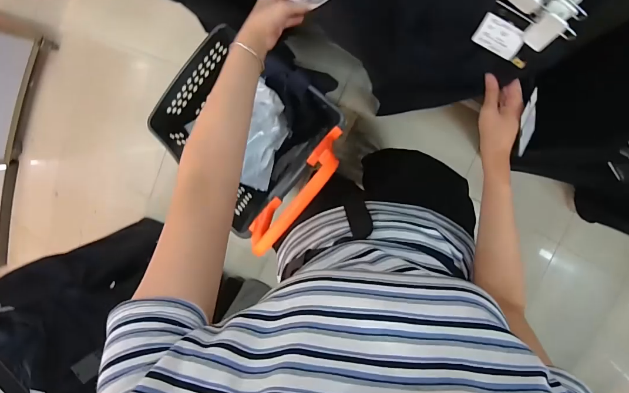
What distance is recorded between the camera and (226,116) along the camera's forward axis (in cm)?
40.6

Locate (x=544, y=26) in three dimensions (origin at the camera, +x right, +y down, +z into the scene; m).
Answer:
(0.234, -0.163, 0.278)

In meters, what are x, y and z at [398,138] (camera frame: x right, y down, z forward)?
(0.330, -0.223, 1.374)

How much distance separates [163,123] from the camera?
3.224 feet

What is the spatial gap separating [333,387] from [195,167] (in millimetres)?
266

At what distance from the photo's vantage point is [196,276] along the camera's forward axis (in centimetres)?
30.2

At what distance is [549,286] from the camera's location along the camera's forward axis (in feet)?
5.250

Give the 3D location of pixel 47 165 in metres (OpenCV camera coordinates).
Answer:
(-1.503, -0.151, 1.636)

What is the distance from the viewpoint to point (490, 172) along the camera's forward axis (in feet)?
1.417

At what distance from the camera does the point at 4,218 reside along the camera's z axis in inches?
65.01

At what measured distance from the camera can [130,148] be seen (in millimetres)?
1642

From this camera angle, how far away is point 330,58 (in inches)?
54.12

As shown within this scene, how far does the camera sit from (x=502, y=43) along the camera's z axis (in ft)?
1.072
